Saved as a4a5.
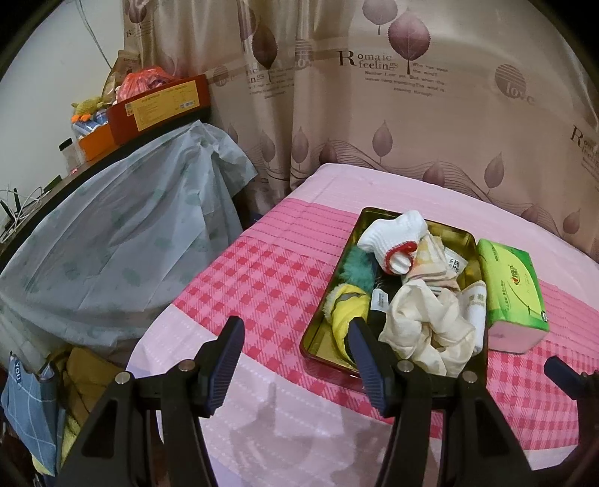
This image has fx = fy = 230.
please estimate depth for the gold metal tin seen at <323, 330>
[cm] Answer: 23.8
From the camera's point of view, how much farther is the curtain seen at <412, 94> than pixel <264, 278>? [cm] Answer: 7.2
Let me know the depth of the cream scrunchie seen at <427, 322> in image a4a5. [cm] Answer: 16.6
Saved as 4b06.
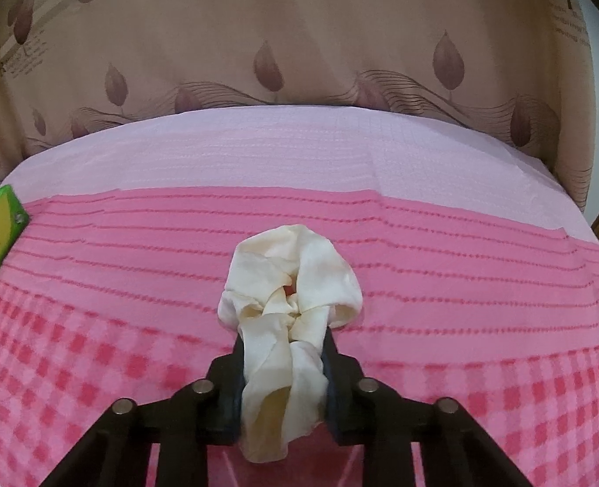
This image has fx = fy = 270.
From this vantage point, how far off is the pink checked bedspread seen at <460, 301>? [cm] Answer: 15.8
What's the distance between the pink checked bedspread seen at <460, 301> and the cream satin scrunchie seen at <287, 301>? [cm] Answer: 12.2
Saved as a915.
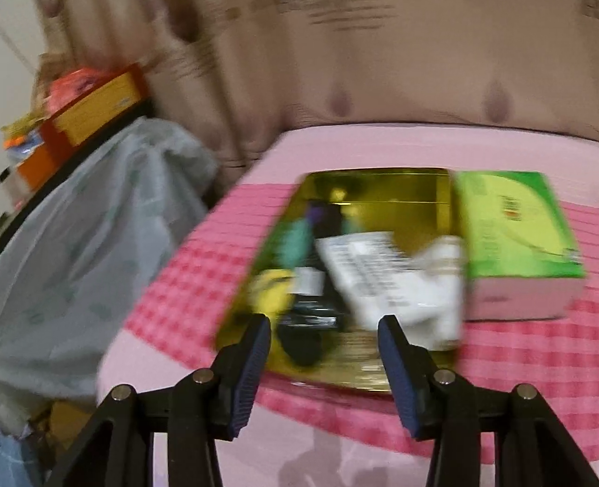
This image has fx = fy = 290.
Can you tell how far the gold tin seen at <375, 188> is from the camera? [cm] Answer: 33.4
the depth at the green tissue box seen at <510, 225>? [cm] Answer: 17.9
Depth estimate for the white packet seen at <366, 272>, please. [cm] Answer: 21.1
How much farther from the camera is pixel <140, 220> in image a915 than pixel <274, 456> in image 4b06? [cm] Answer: 64.0
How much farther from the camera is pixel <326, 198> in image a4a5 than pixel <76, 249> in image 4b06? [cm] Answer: 25.7
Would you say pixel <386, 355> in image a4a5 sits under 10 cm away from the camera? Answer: yes
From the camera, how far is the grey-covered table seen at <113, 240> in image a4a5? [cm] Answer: 50.8
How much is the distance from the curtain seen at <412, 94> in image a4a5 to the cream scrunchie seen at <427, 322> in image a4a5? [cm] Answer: 49.6
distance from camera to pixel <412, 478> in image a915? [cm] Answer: 13.6
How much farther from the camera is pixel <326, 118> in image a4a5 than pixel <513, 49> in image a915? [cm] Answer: 23.9
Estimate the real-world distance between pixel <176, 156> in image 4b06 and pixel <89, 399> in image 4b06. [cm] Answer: 26.8
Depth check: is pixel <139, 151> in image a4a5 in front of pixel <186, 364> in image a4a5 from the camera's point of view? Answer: no
